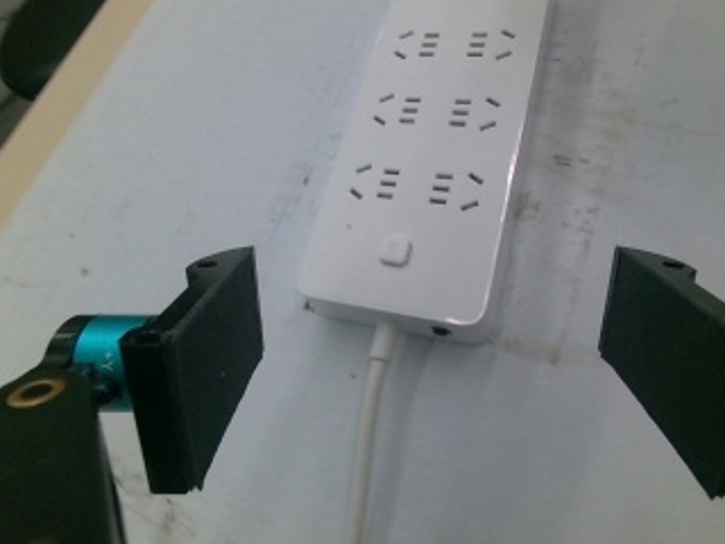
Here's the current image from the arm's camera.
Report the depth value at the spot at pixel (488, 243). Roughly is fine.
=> That's 20 centimeters.
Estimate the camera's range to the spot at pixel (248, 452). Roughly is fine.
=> I'd say 22 centimeters.
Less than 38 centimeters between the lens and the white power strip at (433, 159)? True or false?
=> true
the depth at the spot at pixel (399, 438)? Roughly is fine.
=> It's roughly 20 centimeters from the lens.
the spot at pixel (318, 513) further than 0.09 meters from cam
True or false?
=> true
